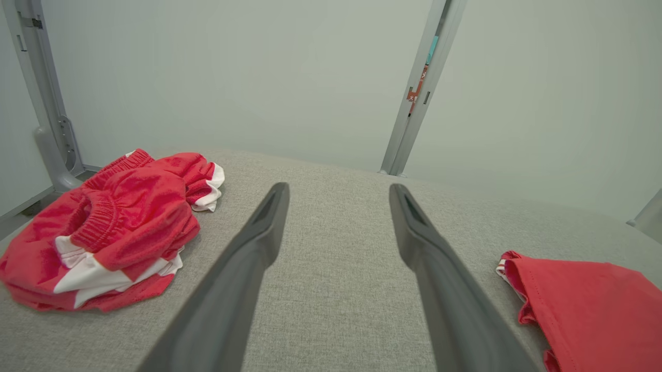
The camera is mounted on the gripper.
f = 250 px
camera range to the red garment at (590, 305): 23.0 cm
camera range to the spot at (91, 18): 60.8 cm
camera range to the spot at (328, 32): 63.1 cm
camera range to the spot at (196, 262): 23.3 cm
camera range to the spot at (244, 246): 7.4 cm
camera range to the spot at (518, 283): 25.8 cm
